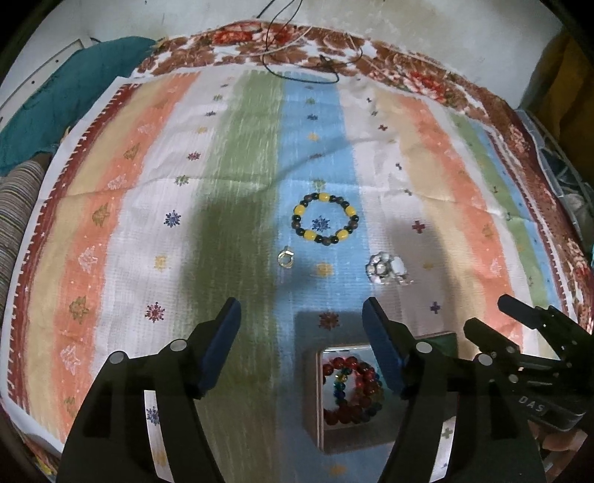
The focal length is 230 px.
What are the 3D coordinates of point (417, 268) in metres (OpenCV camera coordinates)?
(0.151, 0.030, 0.267)

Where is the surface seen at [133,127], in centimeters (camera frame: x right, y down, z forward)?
(-33.2, -23.4, 31.7)

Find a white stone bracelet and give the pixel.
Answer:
(386, 268)

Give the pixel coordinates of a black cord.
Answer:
(301, 80)

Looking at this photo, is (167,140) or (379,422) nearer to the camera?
(379,422)

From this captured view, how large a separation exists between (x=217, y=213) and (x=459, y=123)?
0.721m

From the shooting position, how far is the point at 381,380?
0.202 m

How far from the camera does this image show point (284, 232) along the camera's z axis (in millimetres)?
266

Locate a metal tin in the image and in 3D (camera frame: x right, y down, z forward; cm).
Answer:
(319, 389), at (1.4, 10.7, 14.5)

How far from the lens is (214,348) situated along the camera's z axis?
0.236 feet

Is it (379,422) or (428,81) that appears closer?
(379,422)

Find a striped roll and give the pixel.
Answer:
[15,197]

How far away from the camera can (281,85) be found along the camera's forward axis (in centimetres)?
41.6

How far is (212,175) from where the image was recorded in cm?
28.7

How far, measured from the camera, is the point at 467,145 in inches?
17.98

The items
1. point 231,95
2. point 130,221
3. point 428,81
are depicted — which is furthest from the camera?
point 428,81

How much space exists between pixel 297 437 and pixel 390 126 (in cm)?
51.9

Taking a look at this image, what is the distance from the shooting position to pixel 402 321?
23.7 cm

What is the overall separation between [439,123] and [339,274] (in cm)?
53.4

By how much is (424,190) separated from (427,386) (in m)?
0.352

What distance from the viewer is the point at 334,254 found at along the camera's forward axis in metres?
0.263

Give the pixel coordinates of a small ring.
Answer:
(286, 257)

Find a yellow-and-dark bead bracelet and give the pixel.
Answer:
[325,219]
